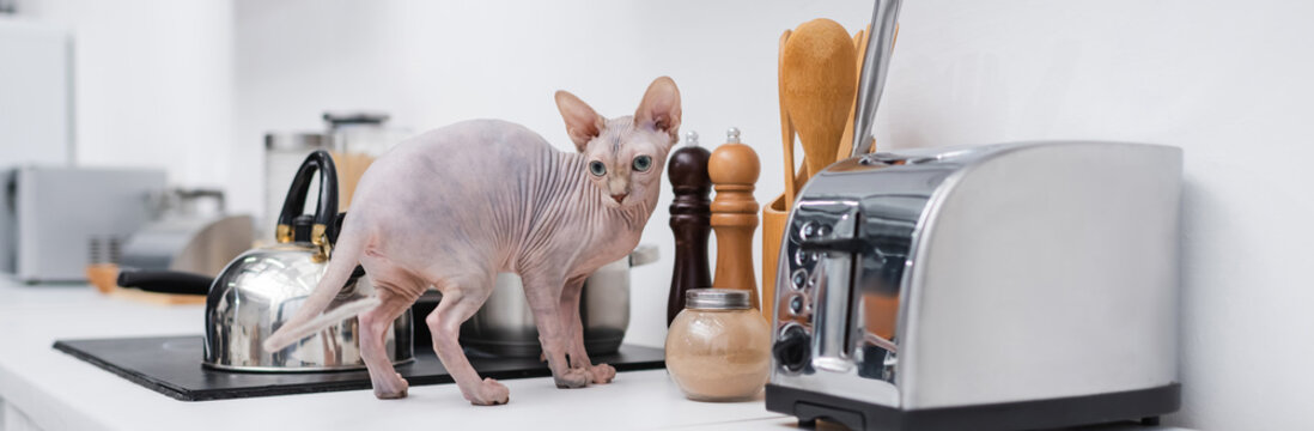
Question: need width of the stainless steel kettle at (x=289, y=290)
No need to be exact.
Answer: Close to 0.2 m.

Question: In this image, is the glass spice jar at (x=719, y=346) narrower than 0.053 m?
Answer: Nope

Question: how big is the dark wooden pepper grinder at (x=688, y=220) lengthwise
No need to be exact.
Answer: Estimated 0.2 m.

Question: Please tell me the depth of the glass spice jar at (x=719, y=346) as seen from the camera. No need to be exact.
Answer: I'd estimate 1.4 m.

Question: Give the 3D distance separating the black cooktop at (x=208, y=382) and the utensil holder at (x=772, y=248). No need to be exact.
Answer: About 0.6 m apart.

